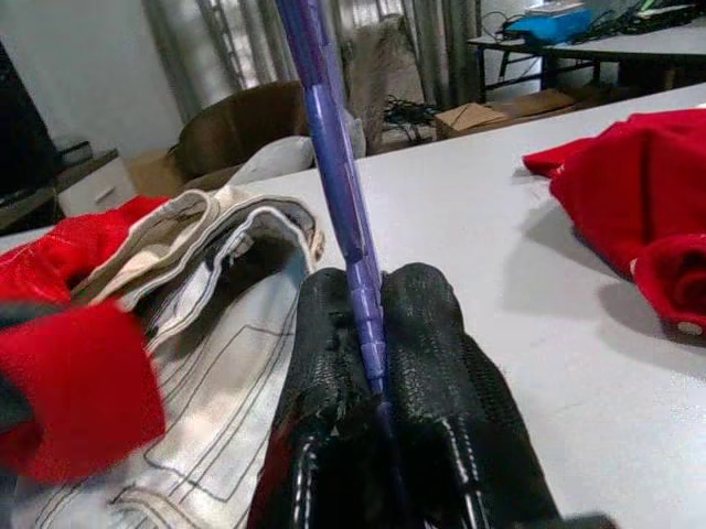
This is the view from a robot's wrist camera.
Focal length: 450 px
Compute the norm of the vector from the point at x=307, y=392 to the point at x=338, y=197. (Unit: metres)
About 0.032 metres.
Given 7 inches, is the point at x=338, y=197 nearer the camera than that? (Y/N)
Y.
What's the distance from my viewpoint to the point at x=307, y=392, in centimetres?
About 6.3 centimetres.
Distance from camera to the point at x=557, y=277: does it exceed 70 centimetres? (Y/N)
N.
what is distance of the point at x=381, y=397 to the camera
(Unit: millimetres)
About 66 millimetres.
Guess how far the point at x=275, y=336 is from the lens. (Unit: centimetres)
About 20.6 centimetres.
